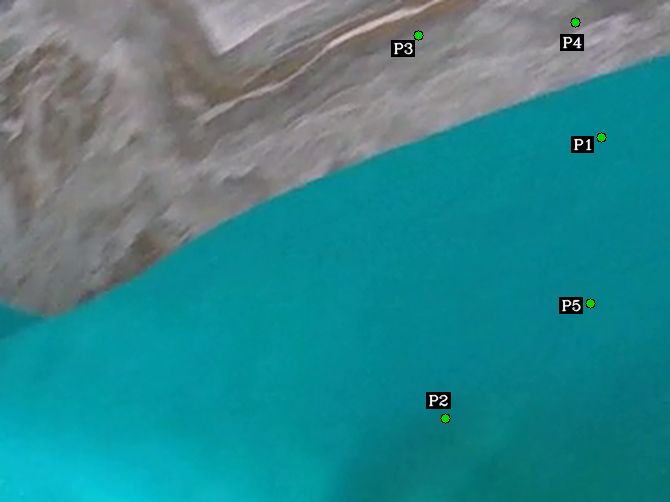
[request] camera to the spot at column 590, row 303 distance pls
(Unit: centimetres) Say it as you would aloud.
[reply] twelve centimetres
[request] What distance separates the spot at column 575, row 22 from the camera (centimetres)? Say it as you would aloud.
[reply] fourteen centimetres
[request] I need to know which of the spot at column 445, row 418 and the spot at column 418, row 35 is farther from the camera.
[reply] the spot at column 418, row 35
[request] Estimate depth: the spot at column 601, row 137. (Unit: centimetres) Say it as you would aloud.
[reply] twelve centimetres
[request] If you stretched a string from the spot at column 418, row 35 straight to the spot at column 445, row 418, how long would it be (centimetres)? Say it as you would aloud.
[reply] seven centimetres
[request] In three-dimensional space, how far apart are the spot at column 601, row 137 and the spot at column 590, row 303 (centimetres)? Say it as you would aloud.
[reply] two centimetres
